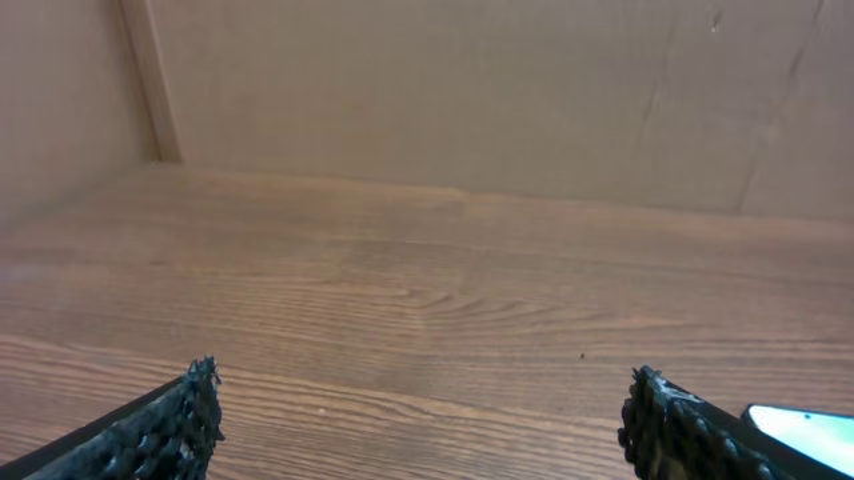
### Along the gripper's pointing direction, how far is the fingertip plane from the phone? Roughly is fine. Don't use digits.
one hundred twenty millimetres

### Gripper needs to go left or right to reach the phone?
right

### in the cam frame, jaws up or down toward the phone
down

